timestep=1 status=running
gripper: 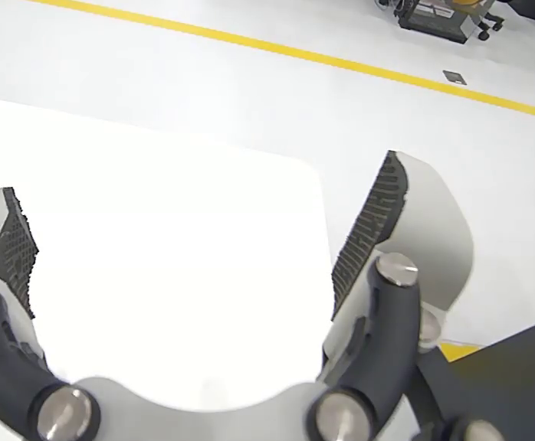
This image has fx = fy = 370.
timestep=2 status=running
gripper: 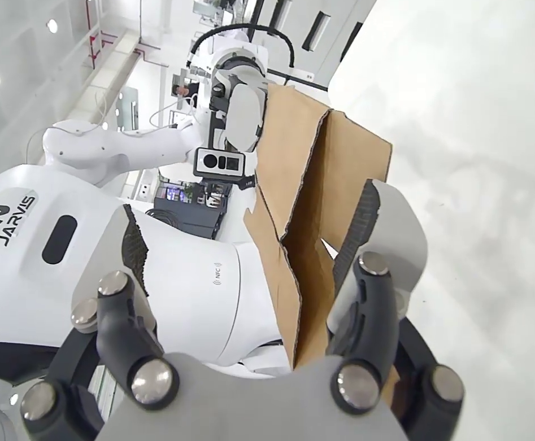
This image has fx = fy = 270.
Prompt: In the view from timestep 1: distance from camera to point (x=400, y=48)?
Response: 2.20 m.

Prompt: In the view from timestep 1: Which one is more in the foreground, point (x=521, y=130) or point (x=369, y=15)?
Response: Point (x=521, y=130).

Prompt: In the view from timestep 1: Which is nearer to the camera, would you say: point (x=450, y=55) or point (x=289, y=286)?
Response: Point (x=289, y=286).

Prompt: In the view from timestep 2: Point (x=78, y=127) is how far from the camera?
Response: 0.48 m.

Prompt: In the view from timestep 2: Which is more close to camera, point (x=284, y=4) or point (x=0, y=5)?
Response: Point (x=284, y=4).

